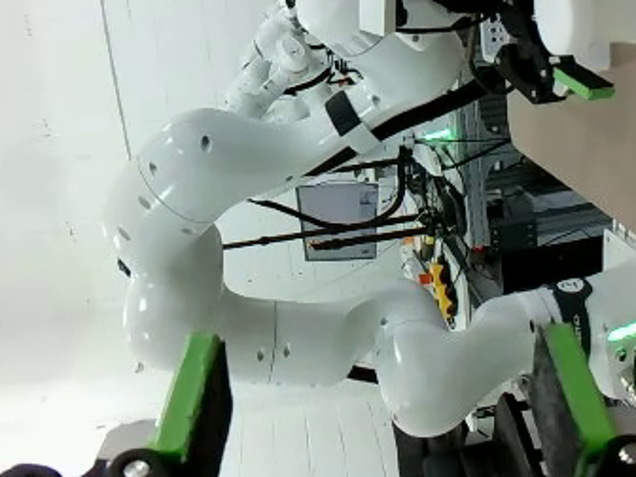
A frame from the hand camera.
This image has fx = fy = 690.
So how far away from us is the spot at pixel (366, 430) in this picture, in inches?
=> approx. 131.8 inches
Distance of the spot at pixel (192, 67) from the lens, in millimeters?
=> approx. 3948 millimeters
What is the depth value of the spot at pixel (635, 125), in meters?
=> approx. 0.599 meters
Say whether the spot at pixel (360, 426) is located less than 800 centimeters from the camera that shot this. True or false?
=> true
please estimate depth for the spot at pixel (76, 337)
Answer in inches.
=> approx. 176.4 inches
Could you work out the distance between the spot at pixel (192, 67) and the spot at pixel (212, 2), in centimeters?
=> approx. 40.5 centimeters
